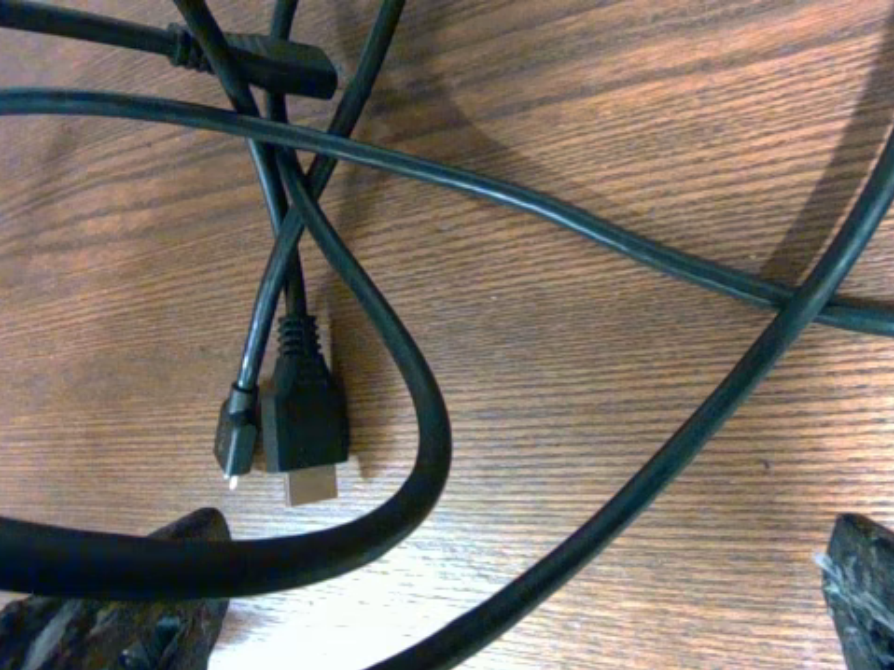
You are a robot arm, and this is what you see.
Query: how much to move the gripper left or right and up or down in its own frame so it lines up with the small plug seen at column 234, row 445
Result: 8.8 centimeters to the left; 3.3 centimeters down
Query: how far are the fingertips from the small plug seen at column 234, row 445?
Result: 12.1 centimeters
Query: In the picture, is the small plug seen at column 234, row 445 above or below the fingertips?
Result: above
